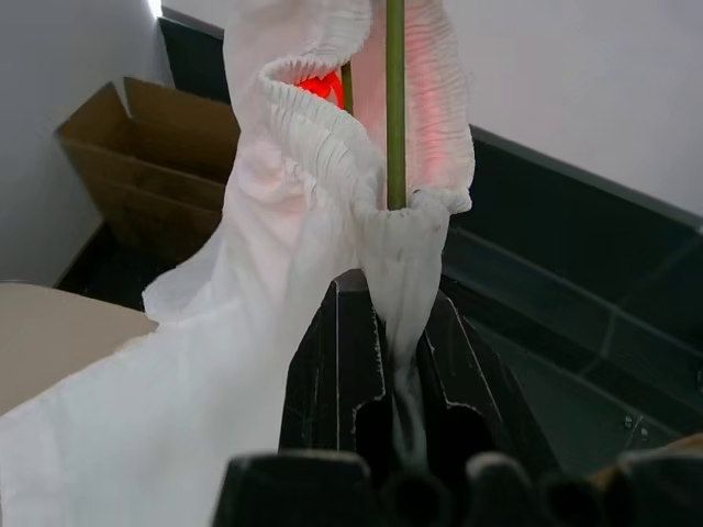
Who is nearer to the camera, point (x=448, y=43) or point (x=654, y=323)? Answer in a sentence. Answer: Point (x=448, y=43) is nearer the lens.
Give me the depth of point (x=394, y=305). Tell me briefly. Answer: Around 68 mm.
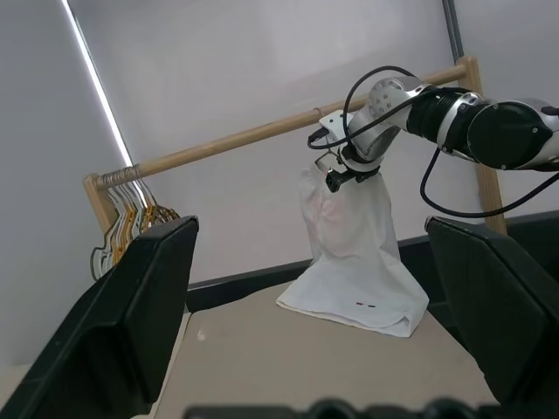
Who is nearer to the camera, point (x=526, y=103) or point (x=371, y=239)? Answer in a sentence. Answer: Point (x=526, y=103) is nearer the lens.
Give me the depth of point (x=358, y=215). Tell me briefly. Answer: Around 598 mm.
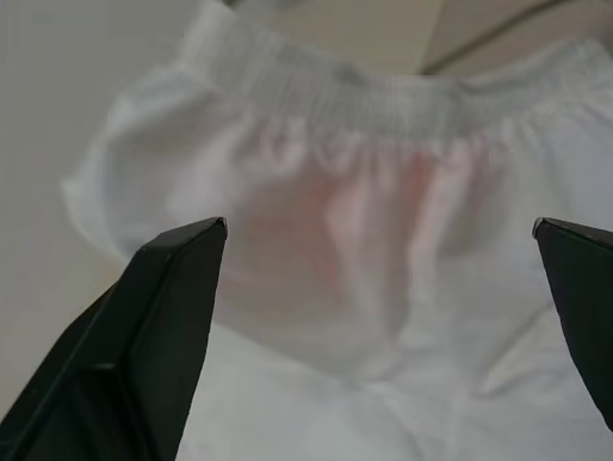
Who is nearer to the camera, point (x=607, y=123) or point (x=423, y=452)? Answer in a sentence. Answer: Point (x=423, y=452) is nearer the lens.
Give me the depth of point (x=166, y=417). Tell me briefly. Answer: Around 74 mm.
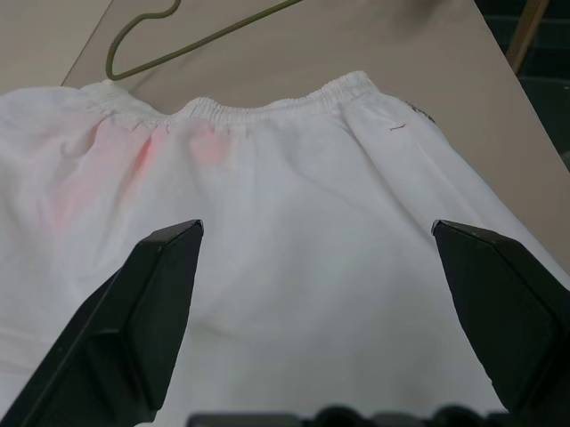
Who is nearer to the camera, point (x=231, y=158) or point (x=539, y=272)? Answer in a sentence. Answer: Point (x=539, y=272) is nearer the lens.
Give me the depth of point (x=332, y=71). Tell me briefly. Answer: Around 283 mm.
